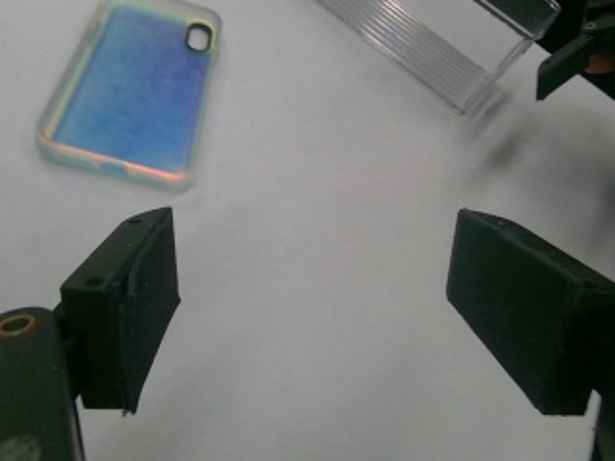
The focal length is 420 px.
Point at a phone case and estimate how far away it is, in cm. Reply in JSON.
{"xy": [120, 123], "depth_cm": 21.4}
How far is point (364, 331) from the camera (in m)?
0.20
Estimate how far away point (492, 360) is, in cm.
21.5
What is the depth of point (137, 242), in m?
0.09
